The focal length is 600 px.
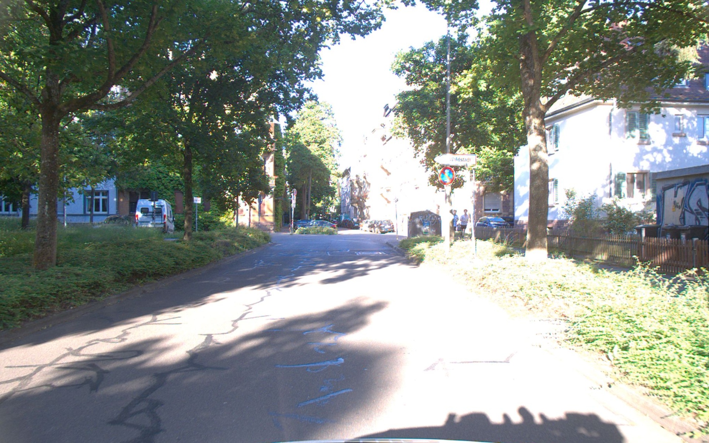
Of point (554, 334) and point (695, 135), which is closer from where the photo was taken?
point (554, 334)

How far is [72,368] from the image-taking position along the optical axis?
21.2ft

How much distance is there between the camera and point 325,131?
261 ft

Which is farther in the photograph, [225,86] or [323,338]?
[225,86]

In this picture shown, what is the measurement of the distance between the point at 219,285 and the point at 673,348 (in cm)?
1100

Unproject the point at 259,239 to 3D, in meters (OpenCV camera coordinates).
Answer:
(-5.33, 1.07, 31.40)

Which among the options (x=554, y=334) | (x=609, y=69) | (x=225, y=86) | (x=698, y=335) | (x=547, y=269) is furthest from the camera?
(x=225, y=86)

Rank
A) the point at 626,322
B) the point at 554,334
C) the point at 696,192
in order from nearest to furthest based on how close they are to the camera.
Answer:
the point at 626,322
the point at 554,334
the point at 696,192

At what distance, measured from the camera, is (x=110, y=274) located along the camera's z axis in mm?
12346

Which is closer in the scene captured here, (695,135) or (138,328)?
(138,328)

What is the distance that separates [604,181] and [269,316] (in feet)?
77.1

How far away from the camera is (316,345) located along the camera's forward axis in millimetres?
7315

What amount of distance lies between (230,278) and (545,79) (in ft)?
30.7

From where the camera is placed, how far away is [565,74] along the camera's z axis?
529 inches

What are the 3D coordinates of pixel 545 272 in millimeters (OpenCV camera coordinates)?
(3474, 984, 11206)

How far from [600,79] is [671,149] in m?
19.2

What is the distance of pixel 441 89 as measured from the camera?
23.7 metres

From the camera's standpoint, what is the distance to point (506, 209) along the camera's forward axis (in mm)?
60862

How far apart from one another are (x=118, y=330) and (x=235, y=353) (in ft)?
8.92

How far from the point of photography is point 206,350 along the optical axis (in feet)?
23.2

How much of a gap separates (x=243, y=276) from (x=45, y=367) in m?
10.1

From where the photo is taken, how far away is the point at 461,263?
54.4 feet

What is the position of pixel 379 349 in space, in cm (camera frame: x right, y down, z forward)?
(24, 152, 726)
